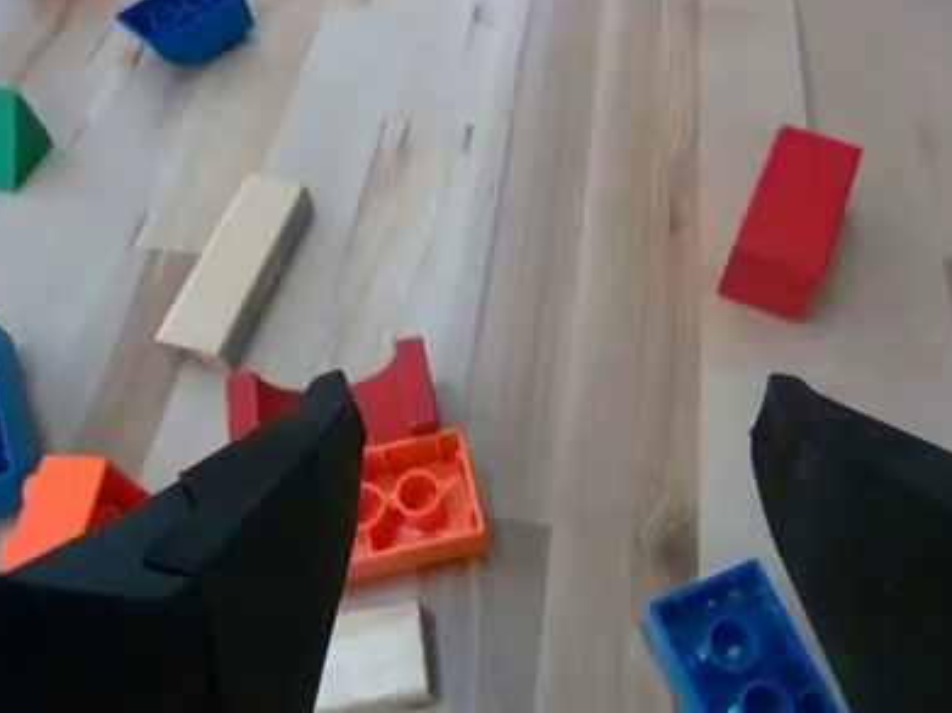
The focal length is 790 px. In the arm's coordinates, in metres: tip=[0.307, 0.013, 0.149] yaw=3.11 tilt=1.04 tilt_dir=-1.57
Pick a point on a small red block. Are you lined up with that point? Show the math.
Small red block: pixel (780, 259)
Going straight down, the gripper lands at: (545, 671)
Error right in the picture ~ 0.080 m
Error up in the picture ~ 0.112 m
Picture right, in the arm's axes = (cos(yaw), sin(yaw)) = (cos(3.11), sin(3.11)) = (-1.000, 0.032)
Picture up, in the arm's axes = (-sin(yaw), cos(yaw)) = (-0.032, -1.000)
Move = error right * picture right + error up * picture up = 0.080 * (-1.000, 0.032) + 0.112 * (-0.032, -1.000) = (-0.084, -0.109) m
New position = tip + move = (0.307, 0.013) + (-0.084, -0.109) = (0.223, -0.096) m
Distance to move = sqrt((-0.084)**2 + (-0.109)**2) = 0.138 m
Lined up (within 0.02 m)? 0.138 >= 0.02, so no
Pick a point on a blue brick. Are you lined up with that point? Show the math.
Blue brick: pixel (191, 18)
Going straight down, the gripper lands at: (545, 671)
Error right in the picture ~ -0.144 m
Error up in the picture ~ 0.254 m
Picture right, in the arm's axes = (cos(yaw), sin(yaw)) = (cos(3.11), sin(3.11)) = (-1.000, 0.032)
Picture up, in the arm's axes = (-sin(yaw), cos(yaw)) = (-0.032, -1.000)
Move = error right * picture right + error up * picture up = -0.144 * (-1.000, 0.032) + 0.254 * (-0.032, -1.000) = (0.136, -0.259) m
New position = tip + move = (0.307, 0.013) + (0.136, -0.259) = (0.443, -0.246) m
Distance to move = sqrt(0.136**2 + (-0.259)**2) = 0.293 m
Lined up (within 0.02 m)? 0.293 >= 0.02, so no
